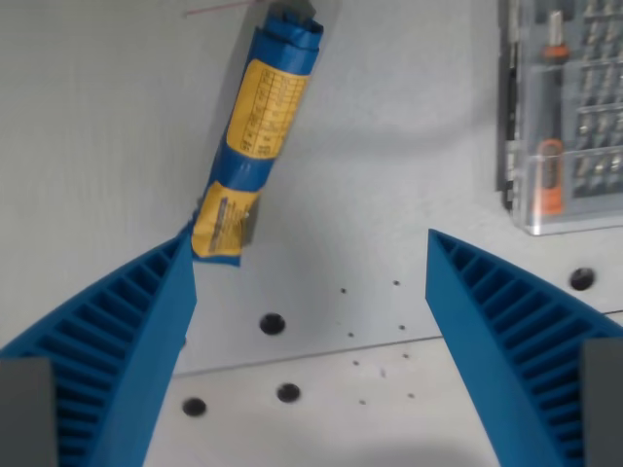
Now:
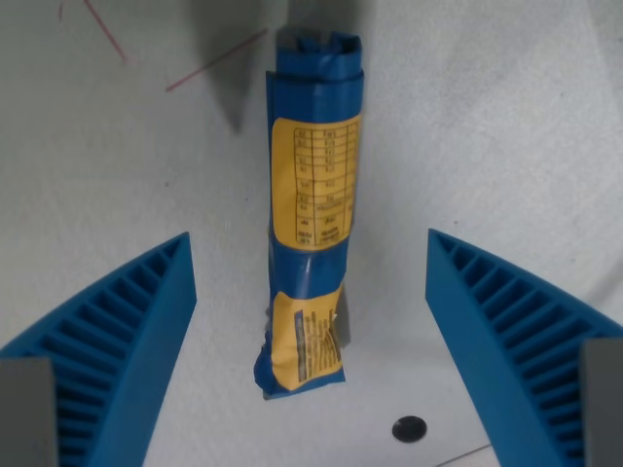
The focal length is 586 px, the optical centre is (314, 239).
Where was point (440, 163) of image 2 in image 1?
[351, 133]
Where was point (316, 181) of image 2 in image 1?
[267, 109]
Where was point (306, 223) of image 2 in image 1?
[250, 135]
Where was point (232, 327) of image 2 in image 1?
[169, 204]
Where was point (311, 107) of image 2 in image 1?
[279, 58]
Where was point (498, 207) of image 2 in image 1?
[380, 177]
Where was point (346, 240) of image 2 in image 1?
[272, 160]
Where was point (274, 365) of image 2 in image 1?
[194, 234]
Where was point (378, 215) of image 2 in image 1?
[299, 155]
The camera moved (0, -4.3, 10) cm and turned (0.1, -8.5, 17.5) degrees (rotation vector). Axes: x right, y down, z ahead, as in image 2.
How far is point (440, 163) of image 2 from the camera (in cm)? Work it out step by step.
Match in image 1: (351, 133)
Lens distortion: small
With the camera's turn undone = (351, 133) rotated by (-0.1, 8.5, -17.5) degrees = (404, 113)
Disparity in y = 113 - 163 = -50 px
Pixels from centre = 113 - 239 = -126 px
Depth = (focal length * move down - pixels from centre * move ahead) / disparity = (586 * (-4.3) - (-126) * 10) / (-50) = (-2519.8 - (-1260)) / (-50) = -1259.8 / (-50) = 25.2 cm
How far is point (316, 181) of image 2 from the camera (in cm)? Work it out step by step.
Match in image 1: (267, 109)
Lens distortion: small
With the camera's turn undone = (267, 109) rotated by (-0.1, 8.5, -17.5) degrees = (316, 118)
Disparity in y = 118 - 181 = -63 px
Pixels from centre = 118 - 239 = -121 px
Depth = (focal length * move down - pixels from centre * move ahead) / disparity = (586 * (-4.3) - (-121) * 10) / (-63) = (-2519.8 - (-1210)) / (-63) = -1309.8 / (-63) = 20.8 cm
